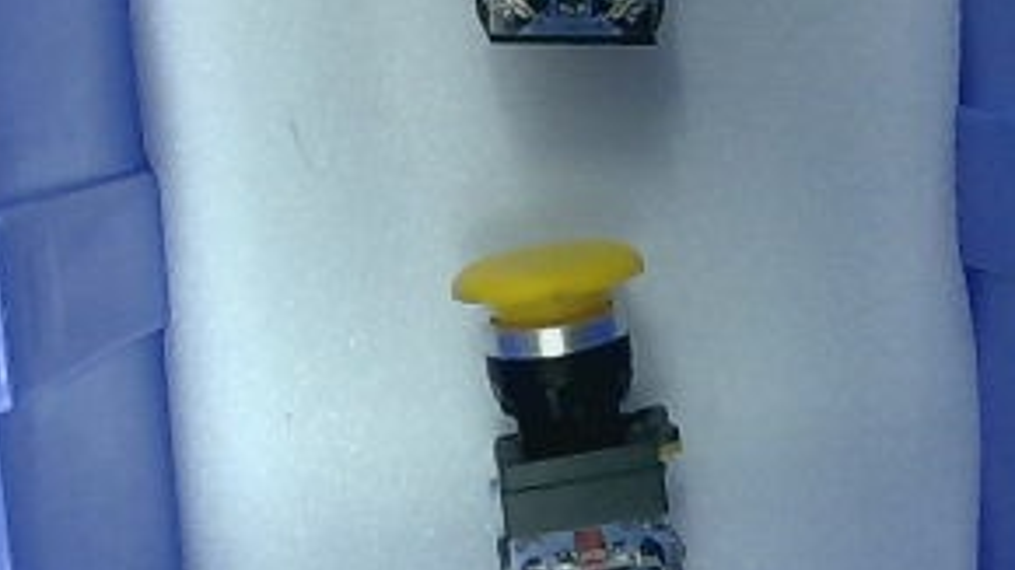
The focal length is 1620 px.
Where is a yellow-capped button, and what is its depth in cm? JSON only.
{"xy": [544, 285], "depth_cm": 31.6}
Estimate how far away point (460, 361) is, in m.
0.347
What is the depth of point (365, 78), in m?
0.340
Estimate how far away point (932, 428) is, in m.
0.348
